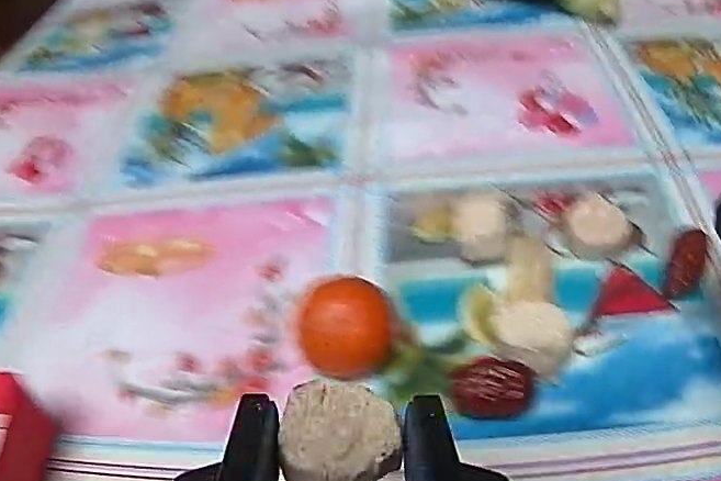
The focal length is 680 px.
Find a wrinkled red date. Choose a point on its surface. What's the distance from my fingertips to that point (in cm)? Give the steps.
Where the fingertips would meet: pixel (338, 416), depth ~ 13.1 cm
Wrinkled red date: pixel (491, 386), depth ~ 20.3 cm
Ahead = object depth - fingertip depth = 20.3 - 13.1 = 7.2 cm
Right of the fingertips ~ 4.7 cm
Down from the fingertips ~ 1.1 cm
Straight-line distance = sqrt(ahead**2 + right**2 + down**2) = sqrt(7.2**2 + 4.7**2 + 1.1**2) = 8.7 cm
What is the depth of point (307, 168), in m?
0.327
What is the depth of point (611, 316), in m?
0.231
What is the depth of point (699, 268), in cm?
22.6
